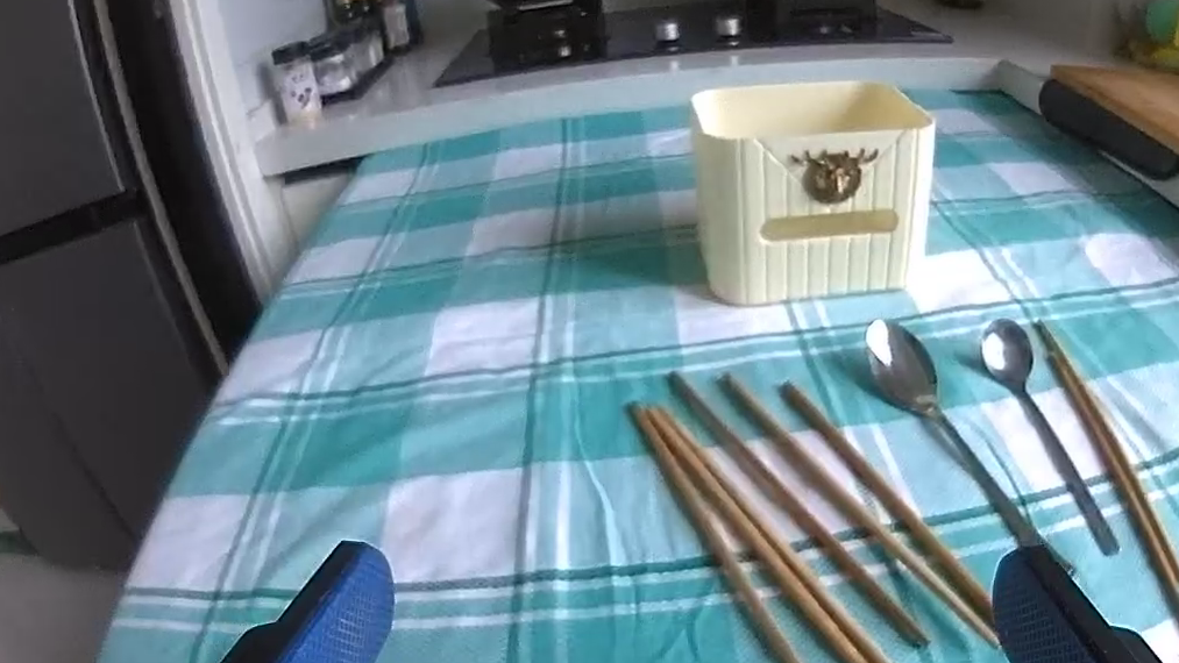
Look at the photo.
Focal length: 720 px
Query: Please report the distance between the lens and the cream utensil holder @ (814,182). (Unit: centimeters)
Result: 46.0 cm.
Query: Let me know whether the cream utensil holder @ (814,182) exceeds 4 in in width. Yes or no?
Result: Yes.
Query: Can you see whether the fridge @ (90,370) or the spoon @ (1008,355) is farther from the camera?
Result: The fridge.
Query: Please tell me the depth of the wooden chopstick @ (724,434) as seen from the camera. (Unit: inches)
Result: 15.8 in.
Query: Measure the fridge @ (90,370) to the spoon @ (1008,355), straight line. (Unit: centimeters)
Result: 128.5 cm.
